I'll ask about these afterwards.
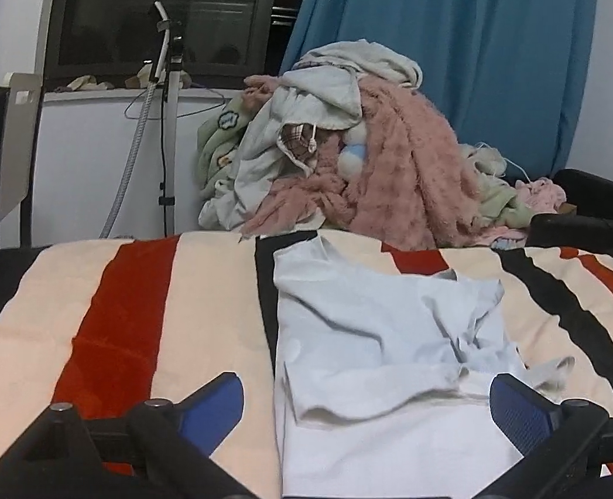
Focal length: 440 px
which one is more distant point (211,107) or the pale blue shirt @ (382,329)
Point (211,107)
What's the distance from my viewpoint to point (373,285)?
0.5 metres
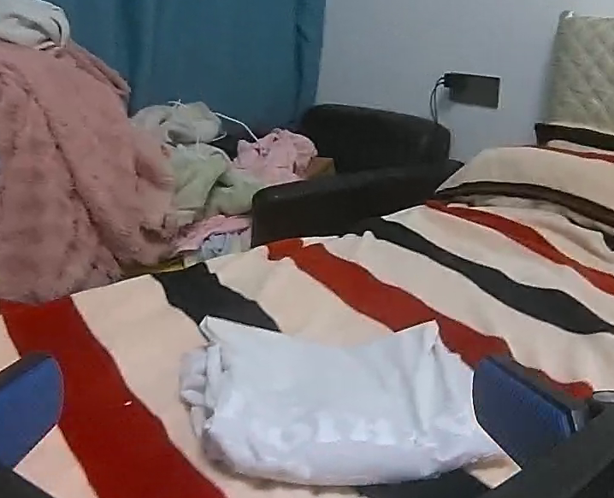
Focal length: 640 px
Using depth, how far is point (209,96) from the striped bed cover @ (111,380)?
1.6 metres
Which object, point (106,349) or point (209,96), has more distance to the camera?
Point (209,96)
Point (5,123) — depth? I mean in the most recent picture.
1.2 metres
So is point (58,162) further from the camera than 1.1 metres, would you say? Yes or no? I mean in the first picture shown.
Yes
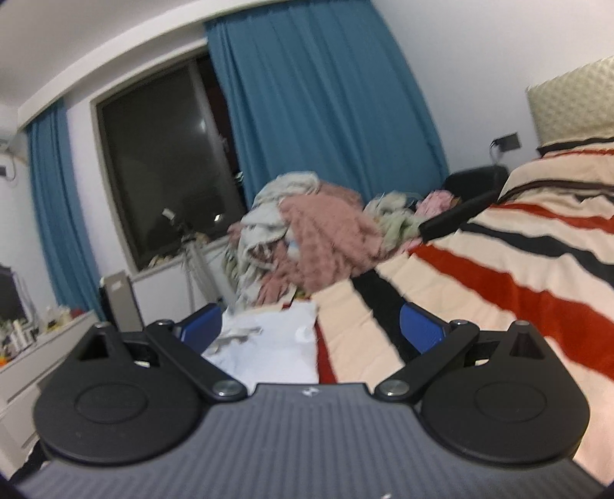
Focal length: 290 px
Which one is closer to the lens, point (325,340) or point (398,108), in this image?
Point (325,340)
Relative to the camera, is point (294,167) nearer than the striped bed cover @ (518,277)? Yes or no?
No
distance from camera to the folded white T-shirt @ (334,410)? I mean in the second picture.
0.6 metres
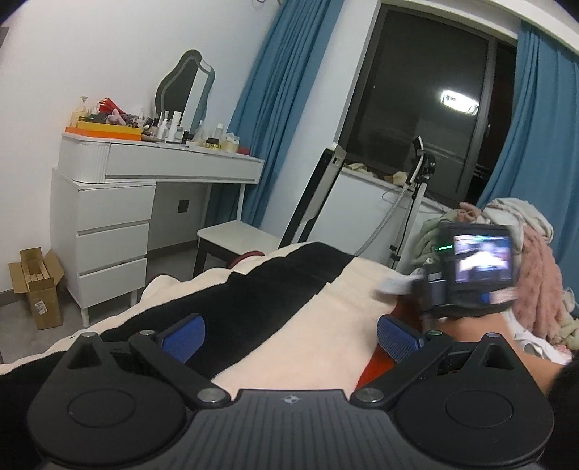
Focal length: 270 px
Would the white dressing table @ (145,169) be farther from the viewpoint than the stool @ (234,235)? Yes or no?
No
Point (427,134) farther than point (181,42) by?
0.4 metres
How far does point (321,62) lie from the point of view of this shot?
1.5 metres
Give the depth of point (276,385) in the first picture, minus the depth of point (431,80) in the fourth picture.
-1.0 metres
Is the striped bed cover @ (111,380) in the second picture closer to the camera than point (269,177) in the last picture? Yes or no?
Yes
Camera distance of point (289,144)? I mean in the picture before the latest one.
1.8 metres
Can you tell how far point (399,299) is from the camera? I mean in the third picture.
0.6 metres
